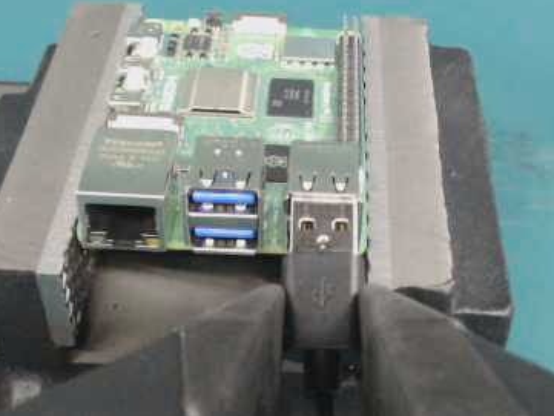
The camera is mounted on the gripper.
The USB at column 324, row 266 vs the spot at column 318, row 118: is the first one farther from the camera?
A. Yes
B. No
B
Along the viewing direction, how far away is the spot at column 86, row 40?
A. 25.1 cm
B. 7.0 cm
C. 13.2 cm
A
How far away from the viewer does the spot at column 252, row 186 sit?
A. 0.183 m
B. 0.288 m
A
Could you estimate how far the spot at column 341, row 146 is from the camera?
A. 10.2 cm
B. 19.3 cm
B
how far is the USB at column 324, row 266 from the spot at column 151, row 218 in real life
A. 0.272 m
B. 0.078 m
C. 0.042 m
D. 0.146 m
C
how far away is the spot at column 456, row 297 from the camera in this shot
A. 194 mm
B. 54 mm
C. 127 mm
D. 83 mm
A
